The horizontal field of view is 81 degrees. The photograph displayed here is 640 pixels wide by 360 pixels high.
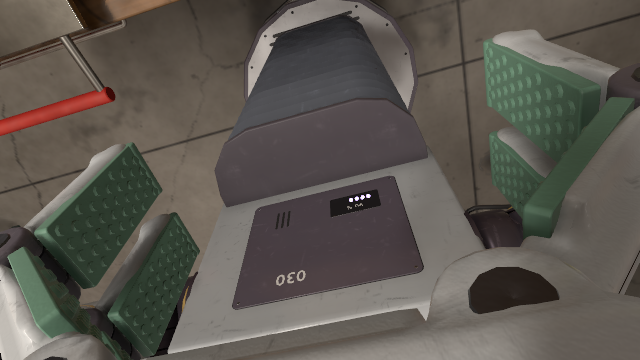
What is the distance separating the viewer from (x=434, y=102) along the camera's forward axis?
5.157 feet

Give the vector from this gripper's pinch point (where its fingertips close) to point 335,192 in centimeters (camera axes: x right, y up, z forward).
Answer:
(2.3, -2.4, 41.2)

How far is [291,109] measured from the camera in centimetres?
56.7

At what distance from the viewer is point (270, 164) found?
1.823 ft

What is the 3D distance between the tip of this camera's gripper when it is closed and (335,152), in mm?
418

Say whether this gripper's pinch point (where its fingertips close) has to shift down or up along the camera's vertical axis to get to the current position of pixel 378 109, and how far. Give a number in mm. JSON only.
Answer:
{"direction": "up", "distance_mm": 90}

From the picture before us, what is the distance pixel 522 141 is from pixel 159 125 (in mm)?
1707

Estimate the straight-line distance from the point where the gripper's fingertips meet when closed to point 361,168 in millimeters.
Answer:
435

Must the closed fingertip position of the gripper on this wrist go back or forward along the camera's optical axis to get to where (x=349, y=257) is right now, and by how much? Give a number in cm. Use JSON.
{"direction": "forward", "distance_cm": 29.3}

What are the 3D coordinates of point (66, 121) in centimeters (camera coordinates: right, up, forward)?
(-108.9, 25.1, 161.7)

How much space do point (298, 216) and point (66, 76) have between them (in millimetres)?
1481

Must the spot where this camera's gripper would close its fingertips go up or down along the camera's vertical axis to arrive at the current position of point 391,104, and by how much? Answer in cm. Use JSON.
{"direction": "up", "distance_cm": 9.6}

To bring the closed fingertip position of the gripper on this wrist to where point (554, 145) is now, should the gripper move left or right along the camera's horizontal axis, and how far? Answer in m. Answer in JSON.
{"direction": "right", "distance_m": 0.052}

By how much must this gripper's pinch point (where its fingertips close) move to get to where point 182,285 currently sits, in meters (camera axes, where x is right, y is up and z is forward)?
(-0.048, -0.043, 0.004)

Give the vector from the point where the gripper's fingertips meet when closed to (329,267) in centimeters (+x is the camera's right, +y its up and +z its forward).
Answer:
(1.1, -10.3, 28.9)

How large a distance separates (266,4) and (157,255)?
1.426m

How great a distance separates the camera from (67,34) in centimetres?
52.9

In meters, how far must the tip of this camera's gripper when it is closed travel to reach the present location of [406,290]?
0.274

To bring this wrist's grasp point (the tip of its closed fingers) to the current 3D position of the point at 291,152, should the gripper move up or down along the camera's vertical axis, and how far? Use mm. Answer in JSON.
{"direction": "up", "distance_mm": 34}

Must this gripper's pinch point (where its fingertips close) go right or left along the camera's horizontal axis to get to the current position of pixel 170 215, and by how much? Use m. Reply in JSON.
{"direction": "left", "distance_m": 0.054}
